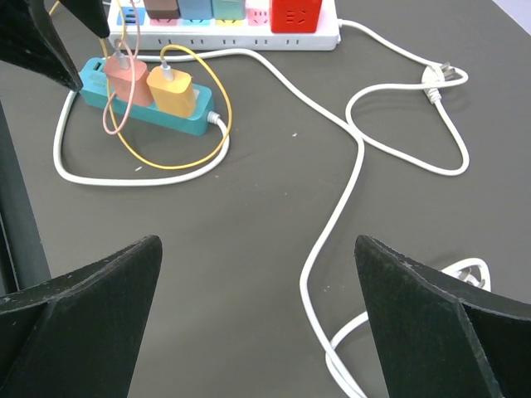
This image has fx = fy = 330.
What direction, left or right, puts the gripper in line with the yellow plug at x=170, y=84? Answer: Hmm, left.
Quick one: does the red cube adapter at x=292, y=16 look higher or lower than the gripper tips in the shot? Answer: In the shot, the red cube adapter at x=292, y=16 appears higher than the gripper tips.
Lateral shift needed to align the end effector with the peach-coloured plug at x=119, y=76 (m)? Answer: 0.145 meters to the left or so.
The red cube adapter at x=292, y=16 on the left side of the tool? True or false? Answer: false
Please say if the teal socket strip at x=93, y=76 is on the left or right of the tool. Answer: It's left for the teal socket strip at x=93, y=76.
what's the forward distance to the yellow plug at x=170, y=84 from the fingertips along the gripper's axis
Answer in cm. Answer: Approx. 21.8 centimeters.
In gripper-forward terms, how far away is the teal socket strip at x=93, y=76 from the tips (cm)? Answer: Estimated 27.5 centimeters.
